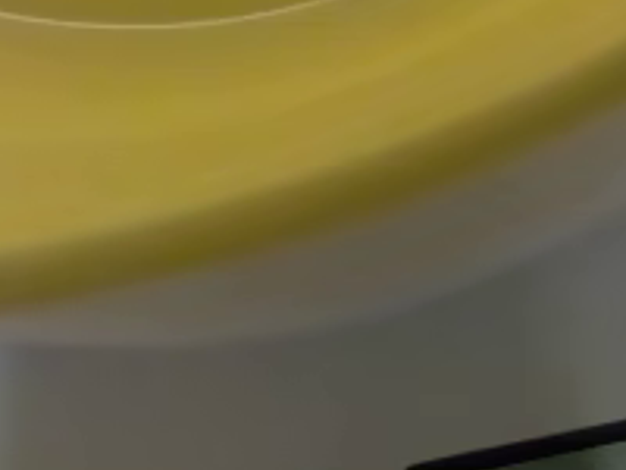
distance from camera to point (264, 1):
9.3 cm
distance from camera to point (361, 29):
8.9 cm
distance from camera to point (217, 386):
9.1 cm
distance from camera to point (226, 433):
9.1 cm
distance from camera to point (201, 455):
9.1 cm
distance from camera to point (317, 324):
8.9 cm
